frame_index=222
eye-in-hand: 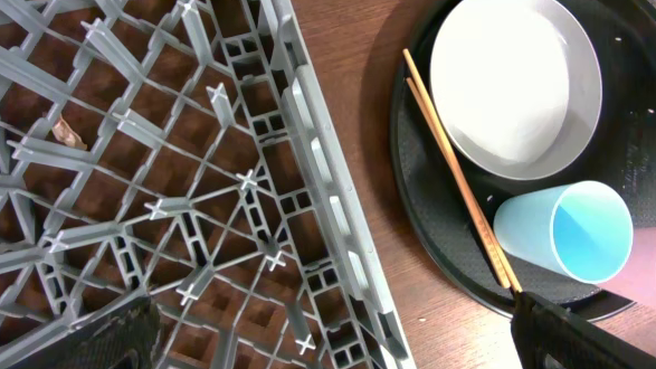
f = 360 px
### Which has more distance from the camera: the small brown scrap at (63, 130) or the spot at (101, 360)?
the small brown scrap at (63, 130)

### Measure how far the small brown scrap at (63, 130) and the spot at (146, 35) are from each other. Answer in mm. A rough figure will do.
approx. 97 millimeters

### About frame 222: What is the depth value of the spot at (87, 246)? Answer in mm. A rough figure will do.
approx. 273 millimeters

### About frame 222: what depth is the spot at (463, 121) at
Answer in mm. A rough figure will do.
approx. 343 millimeters

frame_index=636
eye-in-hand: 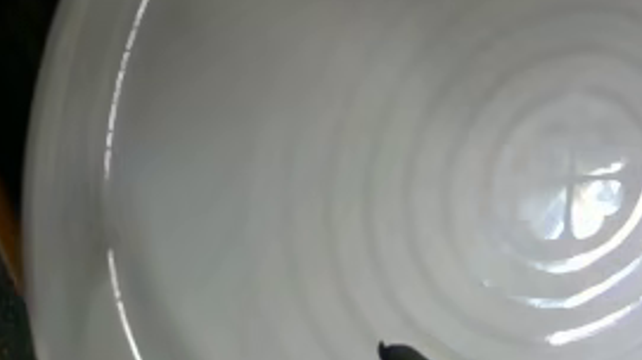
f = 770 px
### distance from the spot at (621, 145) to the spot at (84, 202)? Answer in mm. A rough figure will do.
approx. 98 millimeters

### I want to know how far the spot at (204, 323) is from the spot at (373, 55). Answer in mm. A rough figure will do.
approx. 54 millimeters

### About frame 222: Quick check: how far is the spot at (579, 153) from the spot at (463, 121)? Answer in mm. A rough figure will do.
approx. 120 millimeters

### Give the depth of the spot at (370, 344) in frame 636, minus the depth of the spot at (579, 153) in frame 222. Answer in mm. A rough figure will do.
-198 millimeters

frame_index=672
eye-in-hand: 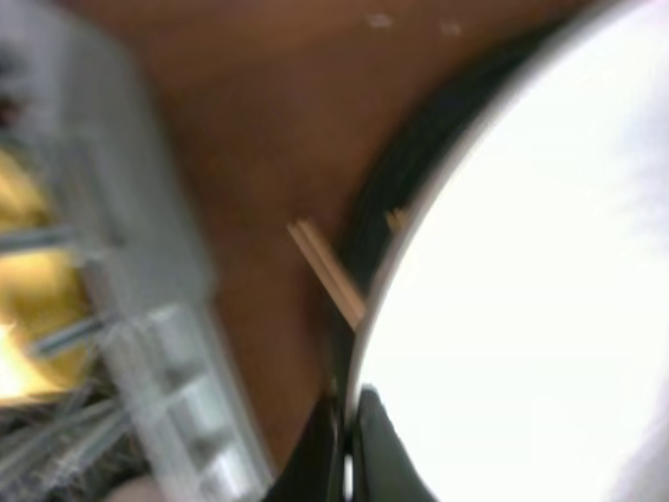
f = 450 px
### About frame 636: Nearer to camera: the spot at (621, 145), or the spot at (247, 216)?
the spot at (247, 216)

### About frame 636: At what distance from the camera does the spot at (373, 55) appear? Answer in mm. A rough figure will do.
approx. 132 millimeters

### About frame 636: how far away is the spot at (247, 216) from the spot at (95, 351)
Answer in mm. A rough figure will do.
approx. 34 millimeters

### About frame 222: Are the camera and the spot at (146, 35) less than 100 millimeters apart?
no

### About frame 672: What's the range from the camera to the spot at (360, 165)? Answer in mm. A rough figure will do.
approx. 283 millimeters

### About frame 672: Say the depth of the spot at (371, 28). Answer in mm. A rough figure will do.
approx. 275 millimeters

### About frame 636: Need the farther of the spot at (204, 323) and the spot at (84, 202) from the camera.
the spot at (204, 323)

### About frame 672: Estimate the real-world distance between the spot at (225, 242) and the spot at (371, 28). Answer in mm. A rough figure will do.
approx. 160 millimeters

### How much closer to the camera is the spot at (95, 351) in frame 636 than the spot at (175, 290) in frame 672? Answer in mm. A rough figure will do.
144 millimeters

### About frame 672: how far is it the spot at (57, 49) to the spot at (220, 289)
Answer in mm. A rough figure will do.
approx. 155 millimeters

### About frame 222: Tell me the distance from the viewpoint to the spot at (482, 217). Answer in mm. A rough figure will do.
approx. 334 millimeters

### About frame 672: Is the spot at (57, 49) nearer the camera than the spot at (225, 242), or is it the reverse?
the spot at (57, 49)

